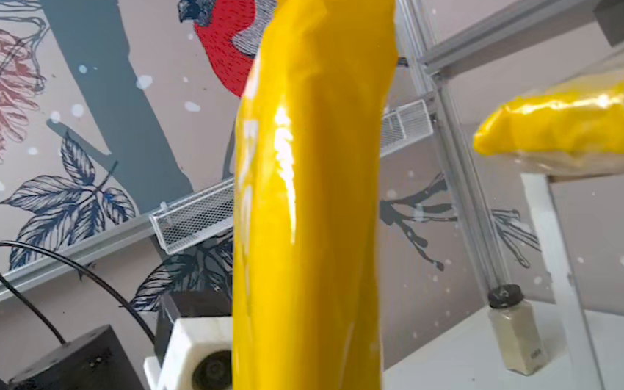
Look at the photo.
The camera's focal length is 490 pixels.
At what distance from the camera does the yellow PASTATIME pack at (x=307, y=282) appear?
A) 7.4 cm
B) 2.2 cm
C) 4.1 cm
A
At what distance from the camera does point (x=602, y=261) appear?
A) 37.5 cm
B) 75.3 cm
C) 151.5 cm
B
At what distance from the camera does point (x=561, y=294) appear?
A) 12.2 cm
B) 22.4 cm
B
